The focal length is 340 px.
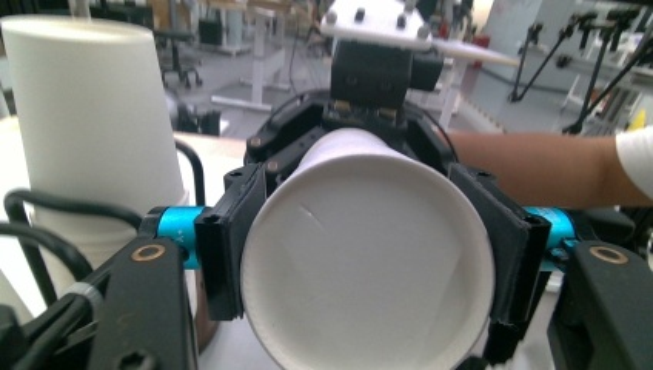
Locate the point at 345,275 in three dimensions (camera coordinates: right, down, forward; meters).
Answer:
(0.004, 0.021, 0.078)

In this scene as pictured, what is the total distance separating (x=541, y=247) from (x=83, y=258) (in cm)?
15.8

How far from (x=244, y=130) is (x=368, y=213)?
90.71 inches

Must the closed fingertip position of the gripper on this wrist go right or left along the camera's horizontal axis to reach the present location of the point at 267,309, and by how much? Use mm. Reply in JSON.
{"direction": "left", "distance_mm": 23}

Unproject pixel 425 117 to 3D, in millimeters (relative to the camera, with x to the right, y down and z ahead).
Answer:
(61, -41, 205)

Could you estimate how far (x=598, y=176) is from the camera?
1.141 feet

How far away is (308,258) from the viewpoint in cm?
7.8

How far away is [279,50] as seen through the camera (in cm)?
297.1

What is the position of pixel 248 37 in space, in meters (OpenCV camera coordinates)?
(-1.053, -1.986, 4.502)

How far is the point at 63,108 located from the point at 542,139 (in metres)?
0.391

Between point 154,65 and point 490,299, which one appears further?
point 154,65

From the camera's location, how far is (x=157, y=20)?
3.767 m

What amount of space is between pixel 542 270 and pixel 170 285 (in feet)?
0.270

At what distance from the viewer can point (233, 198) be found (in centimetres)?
8.8

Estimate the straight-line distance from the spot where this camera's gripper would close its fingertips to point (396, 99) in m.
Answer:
0.093

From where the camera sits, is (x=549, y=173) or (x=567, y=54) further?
(x=567, y=54)

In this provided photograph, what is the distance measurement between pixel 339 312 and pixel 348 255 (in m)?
0.014

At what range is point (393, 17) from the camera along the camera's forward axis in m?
0.167

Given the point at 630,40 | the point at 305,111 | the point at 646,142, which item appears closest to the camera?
the point at 305,111

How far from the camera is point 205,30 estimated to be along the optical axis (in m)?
3.982

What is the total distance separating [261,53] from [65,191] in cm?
256.5

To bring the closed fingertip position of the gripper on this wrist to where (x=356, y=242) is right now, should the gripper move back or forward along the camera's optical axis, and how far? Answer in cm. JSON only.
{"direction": "back", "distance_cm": 3.6}

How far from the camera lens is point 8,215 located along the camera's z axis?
0.154 metres

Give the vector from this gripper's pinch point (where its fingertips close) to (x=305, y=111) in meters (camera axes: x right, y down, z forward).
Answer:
(-0.022, -0.050, 0.080)

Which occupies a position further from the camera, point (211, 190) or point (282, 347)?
point (211, 190)

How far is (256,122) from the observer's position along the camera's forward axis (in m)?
2.455

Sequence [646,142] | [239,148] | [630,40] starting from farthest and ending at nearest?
[630,40] > [239,148] > [646,142]
